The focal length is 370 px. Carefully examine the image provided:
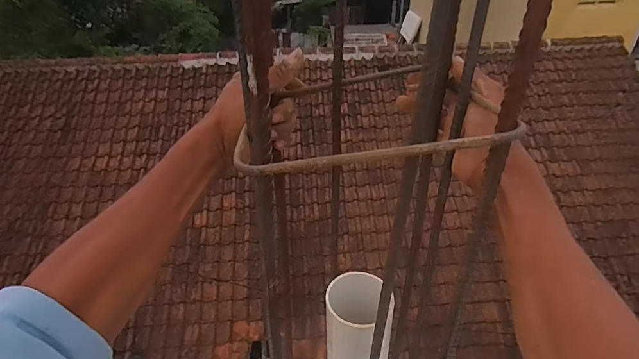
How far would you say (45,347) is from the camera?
10.01 inches

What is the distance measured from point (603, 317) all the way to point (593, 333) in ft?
0.041

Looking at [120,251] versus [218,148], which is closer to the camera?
[120,251]

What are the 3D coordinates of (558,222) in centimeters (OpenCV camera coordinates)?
(18.5, 3.4, 28.9)

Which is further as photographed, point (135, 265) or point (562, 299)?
point (135, 265)

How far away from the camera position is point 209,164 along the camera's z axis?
36.5 centimetres

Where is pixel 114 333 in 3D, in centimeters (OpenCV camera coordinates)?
(-17.0, 12.7, 31.0)

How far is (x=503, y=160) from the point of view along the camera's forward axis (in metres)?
0.279

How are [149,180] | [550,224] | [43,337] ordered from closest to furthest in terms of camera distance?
[43,337], [550,224], [149,180]

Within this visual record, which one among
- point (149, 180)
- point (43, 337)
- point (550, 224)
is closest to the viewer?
point (43, 337)

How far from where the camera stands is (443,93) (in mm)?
399

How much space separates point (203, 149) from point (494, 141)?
0.831 ft

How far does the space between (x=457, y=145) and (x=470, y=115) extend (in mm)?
122

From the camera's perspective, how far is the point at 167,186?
338mm

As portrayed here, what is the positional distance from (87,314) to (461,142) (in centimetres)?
30.3

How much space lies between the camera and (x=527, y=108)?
52.6 centimetres

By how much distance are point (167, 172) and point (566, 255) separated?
0.333 meters

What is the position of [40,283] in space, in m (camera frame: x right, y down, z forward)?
(-0.204, 0.076, 0.273)

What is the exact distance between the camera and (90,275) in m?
0.287

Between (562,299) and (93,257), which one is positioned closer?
(562,299)

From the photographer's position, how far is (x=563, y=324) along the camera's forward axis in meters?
0.251

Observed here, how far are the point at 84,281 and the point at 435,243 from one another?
353mm

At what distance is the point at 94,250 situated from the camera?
0.961ft
